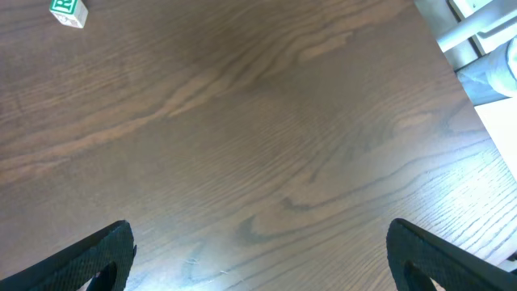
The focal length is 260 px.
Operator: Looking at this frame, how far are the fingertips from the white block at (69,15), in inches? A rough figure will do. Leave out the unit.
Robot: 16
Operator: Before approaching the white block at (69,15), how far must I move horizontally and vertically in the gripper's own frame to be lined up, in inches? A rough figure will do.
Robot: left by 10 and up by 3
